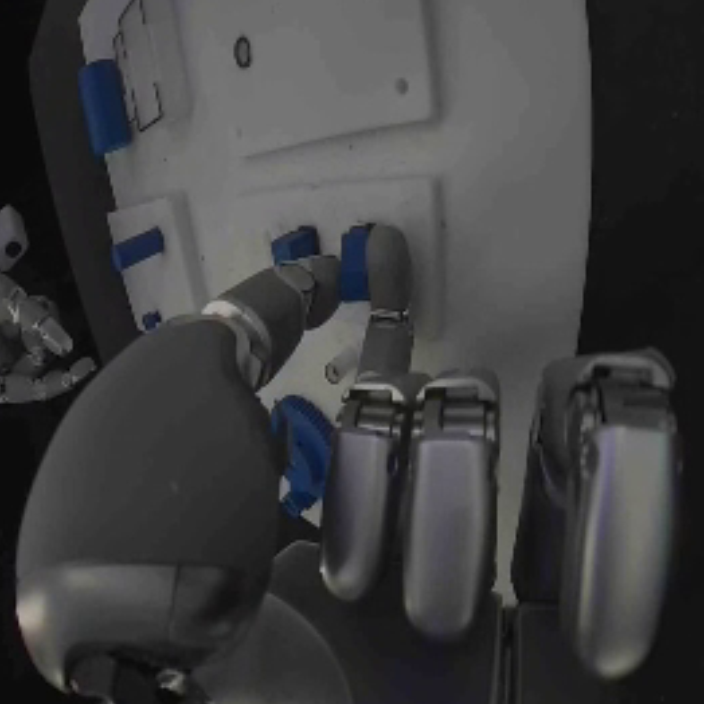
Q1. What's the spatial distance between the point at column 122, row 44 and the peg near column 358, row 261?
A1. Approximately 21.0 cm.

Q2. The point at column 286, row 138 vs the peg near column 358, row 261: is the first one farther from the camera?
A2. Yes.

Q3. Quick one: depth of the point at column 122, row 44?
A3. Approximately 17.7 cm.

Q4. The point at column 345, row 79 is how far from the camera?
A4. Approximately 11.5 cm.

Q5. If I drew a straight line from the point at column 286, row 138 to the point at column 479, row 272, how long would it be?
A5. Approximately 8.8 cm.

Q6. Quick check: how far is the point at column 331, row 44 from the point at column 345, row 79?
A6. Approximately 1.2 cm.

